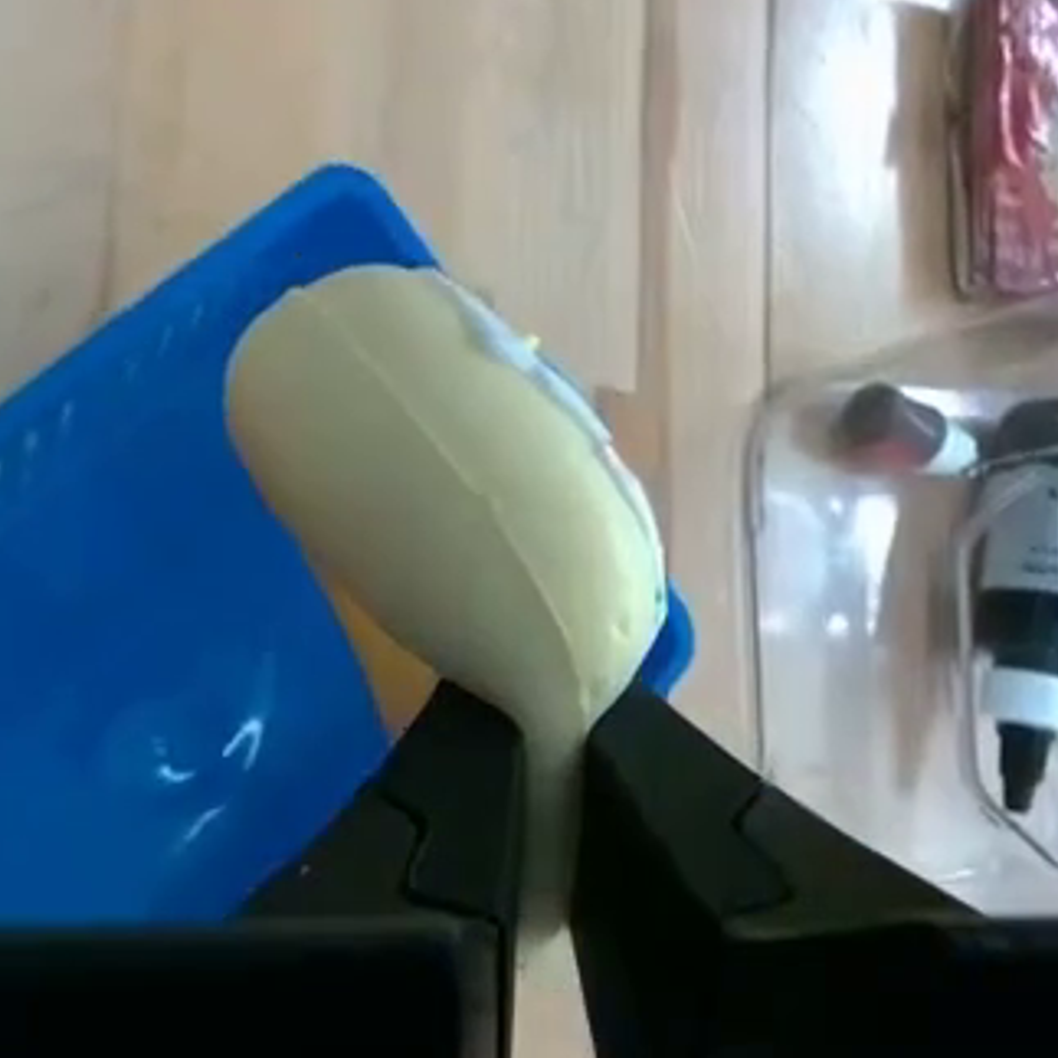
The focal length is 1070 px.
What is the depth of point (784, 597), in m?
0.296
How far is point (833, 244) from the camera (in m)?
0.311
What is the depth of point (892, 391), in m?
0.298
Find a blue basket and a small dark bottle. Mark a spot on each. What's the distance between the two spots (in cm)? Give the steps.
Blue basket: at (18, 718), depth ≈ 20.3 cm
Small dark bottle: at (1043, 434), depth ≈ 31.5 cm
Difference in the image plane ≈ 26.7 cm
Depth difference = 31.5 − 20.3 = 11.2 cm
Total distance = √(difference in the image plane² + depth difference²) = √(26.7² + 11.2²) = 29.0 cm
